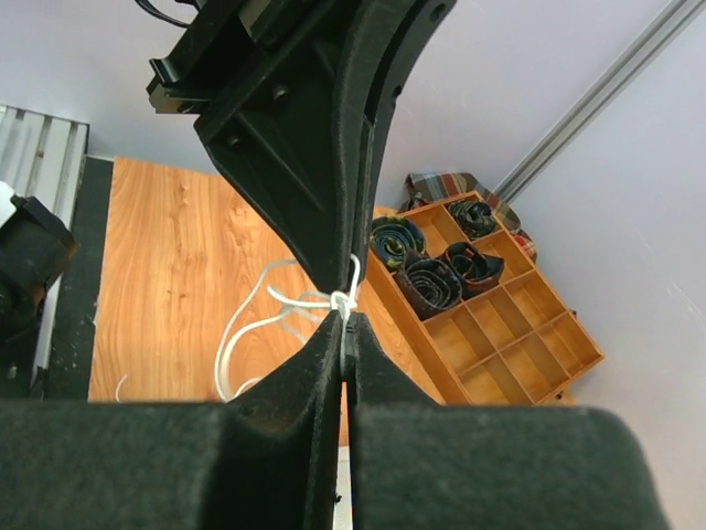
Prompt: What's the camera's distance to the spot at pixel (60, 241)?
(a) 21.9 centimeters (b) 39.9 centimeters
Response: (b)

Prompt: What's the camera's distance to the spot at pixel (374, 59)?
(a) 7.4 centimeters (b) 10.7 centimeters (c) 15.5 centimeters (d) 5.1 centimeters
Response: (c)

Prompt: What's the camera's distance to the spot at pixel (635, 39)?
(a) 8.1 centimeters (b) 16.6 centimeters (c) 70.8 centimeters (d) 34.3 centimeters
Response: (c)

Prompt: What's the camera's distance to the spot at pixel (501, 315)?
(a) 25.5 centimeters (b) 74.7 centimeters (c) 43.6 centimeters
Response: (b)

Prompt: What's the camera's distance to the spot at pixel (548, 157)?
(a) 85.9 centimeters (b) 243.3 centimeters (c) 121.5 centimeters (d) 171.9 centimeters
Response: (a)

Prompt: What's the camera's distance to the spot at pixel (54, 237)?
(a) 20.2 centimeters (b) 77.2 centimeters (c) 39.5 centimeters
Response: (c)

